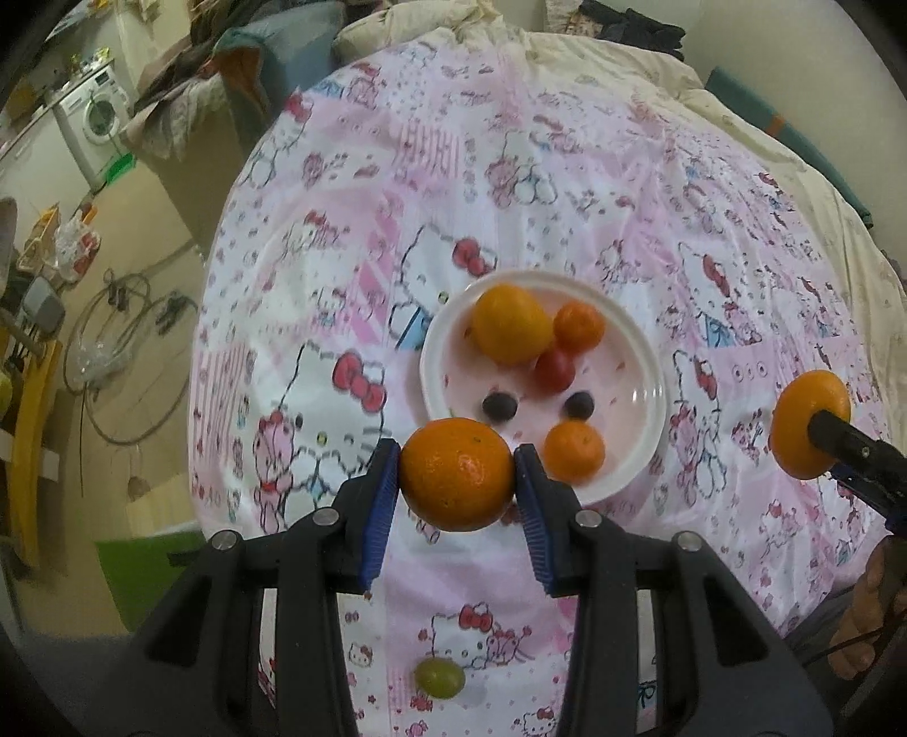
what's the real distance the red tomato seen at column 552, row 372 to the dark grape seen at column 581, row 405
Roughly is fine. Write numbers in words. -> Three centimetres
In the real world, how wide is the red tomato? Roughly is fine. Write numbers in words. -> Three centimetres
